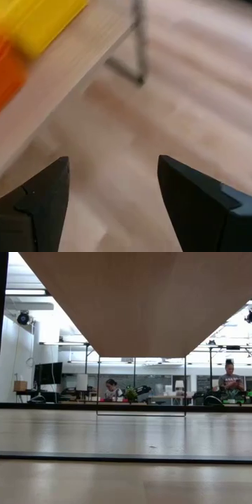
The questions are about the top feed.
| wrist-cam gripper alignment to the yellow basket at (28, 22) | left: 0.069 m / up: 0.072 m |
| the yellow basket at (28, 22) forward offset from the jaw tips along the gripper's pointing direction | 0.127 m |
